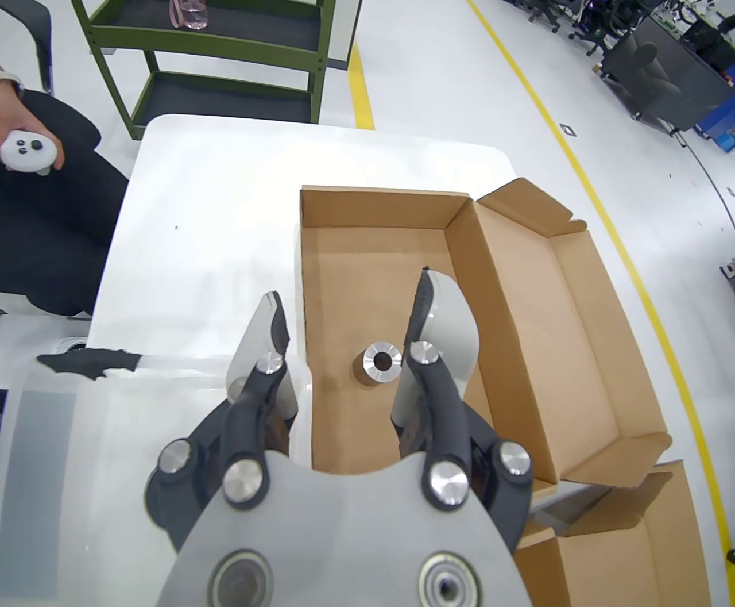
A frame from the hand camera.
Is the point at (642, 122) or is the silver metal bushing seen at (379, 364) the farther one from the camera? That's the point at (642, 122).
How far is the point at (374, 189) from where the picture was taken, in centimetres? Somewhere near 31 cm.
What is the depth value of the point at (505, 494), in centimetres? Around 6 cm.
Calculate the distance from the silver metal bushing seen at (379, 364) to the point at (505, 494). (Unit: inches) It's about 8 in.
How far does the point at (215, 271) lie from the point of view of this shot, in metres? Its depth is about 0.31 m.
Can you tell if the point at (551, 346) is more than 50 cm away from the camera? no
